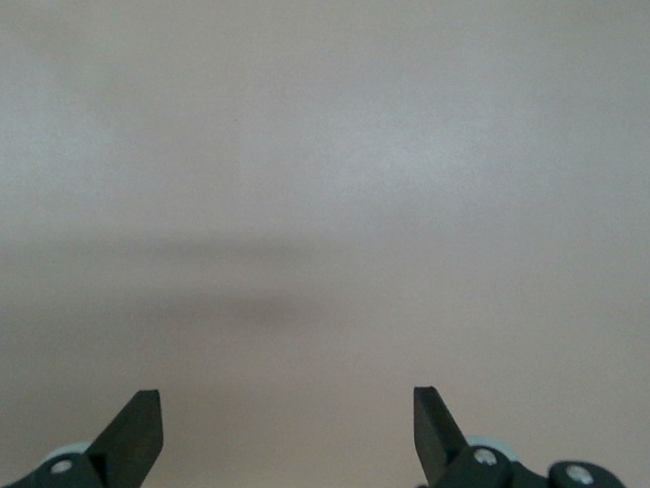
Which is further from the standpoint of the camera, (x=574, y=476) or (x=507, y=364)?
(x=507, y=364)

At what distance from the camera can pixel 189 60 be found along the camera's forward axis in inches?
22.48

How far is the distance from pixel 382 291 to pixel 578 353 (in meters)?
0.29

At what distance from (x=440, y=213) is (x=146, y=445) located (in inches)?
20.22

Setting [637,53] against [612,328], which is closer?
[637,53]

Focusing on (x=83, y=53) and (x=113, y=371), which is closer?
(x=83, y=53)

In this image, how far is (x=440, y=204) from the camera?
0.59 meters

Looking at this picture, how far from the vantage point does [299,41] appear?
56.5 centimetres

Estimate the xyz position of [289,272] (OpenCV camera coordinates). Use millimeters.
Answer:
(-50, 40, 606)

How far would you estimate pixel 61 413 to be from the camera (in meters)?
0.64

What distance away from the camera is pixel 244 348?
24.51 inches

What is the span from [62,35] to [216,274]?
389mm

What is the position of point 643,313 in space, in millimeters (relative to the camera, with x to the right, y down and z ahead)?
(445, 97, 603)

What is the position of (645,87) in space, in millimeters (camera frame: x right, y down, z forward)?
(420, -205, 563)

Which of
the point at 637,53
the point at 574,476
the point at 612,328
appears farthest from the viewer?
the point at 612,328

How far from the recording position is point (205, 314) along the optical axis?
617 millimetres

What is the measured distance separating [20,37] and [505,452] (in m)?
0.90

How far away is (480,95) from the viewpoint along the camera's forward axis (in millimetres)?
569

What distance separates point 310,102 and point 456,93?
0.641 feet

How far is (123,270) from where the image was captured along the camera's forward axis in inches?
24.07

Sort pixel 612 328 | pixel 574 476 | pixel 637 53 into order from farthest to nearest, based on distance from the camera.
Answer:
pixel 612 328, pixel 637 53, pixel 574 476

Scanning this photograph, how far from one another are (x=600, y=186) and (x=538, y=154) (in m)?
0.10

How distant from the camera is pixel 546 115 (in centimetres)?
57.1
